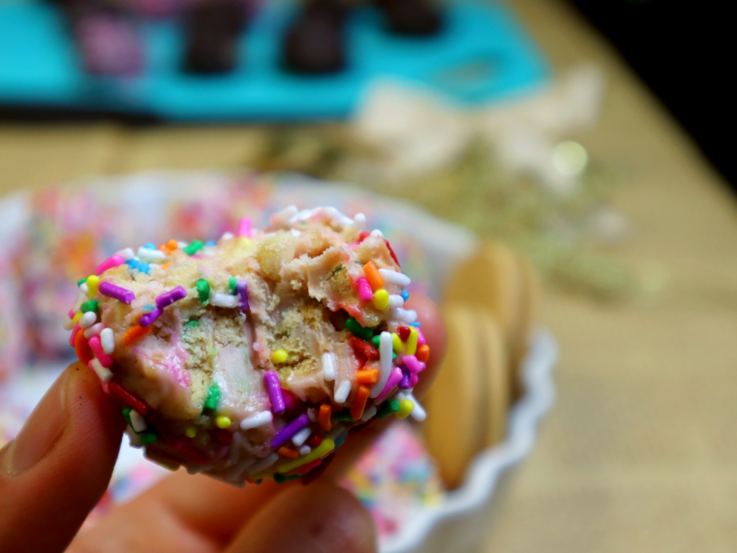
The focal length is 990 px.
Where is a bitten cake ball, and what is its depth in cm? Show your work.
Pixel: (254, 343)
Edges: (81, 358), (420, 331)
Size in the image = √((420 − 81)² + (358 − 331)²) = 340 px
Physical size ≈ 3.8 cm
Distance from the camera = focal length × physical size / size in the image = 990 × 3.8 / 340 = 11.1 cm
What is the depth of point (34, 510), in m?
0.105
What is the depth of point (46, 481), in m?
0.105
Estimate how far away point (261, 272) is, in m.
0.113
